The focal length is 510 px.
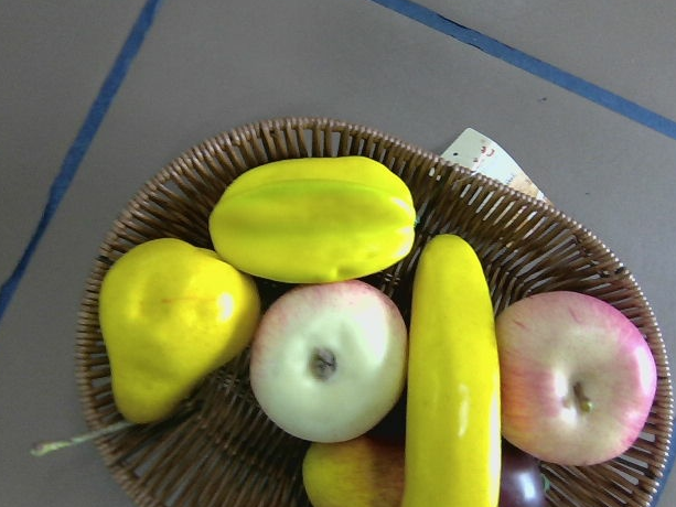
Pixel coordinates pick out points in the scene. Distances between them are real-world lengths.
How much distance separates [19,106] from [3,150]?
1.11 inches

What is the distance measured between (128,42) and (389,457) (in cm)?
28.3

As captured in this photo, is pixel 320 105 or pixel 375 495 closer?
pixel 375 495

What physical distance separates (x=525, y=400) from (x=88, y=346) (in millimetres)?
214

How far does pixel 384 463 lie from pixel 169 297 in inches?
5.13

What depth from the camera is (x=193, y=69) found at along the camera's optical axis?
1.022ft

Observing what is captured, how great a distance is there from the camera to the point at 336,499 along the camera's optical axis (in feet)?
0.819

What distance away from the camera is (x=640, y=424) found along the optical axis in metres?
0.229

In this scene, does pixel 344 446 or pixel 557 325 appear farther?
pixel 344 446

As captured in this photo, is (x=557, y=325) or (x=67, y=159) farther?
(x=67, y=159)

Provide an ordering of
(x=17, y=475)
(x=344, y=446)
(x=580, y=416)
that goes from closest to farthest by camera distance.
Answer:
1. (x=580, y=416)
2. (x=344, y=446)
3. (x=17, y=475)

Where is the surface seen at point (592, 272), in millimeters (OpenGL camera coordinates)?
(138, -11, -276)

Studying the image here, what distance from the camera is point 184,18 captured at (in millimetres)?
313

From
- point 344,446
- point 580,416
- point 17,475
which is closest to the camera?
point 580,416

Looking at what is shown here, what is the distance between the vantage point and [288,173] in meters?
0.245

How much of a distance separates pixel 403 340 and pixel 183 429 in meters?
0.137

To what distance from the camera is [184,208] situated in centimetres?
27.9

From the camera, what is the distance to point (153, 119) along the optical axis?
0.309 metres

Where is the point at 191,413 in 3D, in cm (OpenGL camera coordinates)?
(-8.3, -9.1, -29.0)

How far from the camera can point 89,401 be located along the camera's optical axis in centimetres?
25.6

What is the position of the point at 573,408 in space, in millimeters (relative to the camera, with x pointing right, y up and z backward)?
(105, -69, -227)

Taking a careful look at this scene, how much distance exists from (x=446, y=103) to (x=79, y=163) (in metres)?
0.225

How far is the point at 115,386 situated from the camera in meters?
0.244
